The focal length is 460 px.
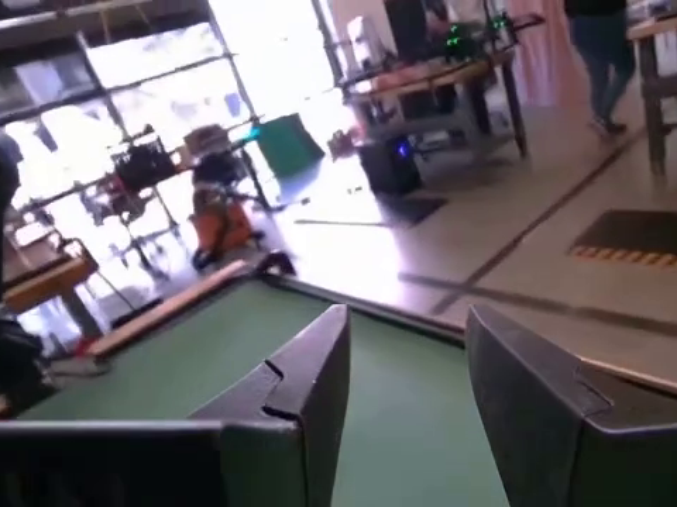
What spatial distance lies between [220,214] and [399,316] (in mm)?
3703

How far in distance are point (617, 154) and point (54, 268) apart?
11.184 feet

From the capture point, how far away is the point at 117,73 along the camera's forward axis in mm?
3871

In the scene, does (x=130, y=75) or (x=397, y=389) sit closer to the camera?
(x=397, y=389)

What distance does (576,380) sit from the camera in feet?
0.214

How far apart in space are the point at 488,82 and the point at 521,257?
2250 mm

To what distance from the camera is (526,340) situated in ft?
0.265

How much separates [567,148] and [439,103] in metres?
1.090

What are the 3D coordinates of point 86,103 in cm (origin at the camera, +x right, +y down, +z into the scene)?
(-197.5, -118.5, 377.1)

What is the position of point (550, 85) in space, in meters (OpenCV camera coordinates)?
(2.025, -1.606, 4.183)

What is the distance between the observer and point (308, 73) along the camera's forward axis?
4411 millimetres

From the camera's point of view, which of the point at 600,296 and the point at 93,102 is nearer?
the point at 600,296

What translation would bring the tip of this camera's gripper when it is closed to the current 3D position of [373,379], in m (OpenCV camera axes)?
(0.017, 0.112, 0.365)

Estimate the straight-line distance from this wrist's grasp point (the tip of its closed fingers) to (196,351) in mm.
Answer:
695

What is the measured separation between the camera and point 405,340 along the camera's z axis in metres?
0.522

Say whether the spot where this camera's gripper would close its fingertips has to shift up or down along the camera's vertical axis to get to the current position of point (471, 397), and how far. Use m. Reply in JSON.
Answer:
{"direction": "down", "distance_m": 0.112}

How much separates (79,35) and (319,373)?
4.548 meters

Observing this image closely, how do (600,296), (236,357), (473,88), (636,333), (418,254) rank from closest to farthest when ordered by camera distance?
1. (236,357)
2. (636,333)
3. (600,296)
4. (418,254)
5. (473,88)

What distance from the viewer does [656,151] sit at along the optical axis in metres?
2.554

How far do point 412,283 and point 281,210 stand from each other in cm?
229.7

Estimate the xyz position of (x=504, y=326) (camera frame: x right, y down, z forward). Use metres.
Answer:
(0.033, 0.014, 0.088)

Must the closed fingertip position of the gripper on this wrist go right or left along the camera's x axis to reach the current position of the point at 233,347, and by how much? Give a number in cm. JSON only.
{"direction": "left", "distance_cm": 17.9}

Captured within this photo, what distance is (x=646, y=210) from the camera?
2231 mm

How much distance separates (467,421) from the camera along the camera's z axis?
380mm

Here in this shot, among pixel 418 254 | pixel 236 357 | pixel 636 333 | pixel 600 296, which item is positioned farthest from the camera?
pixel 418 254

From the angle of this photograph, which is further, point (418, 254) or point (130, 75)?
point (130, 75)

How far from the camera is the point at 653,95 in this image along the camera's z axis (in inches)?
91.96
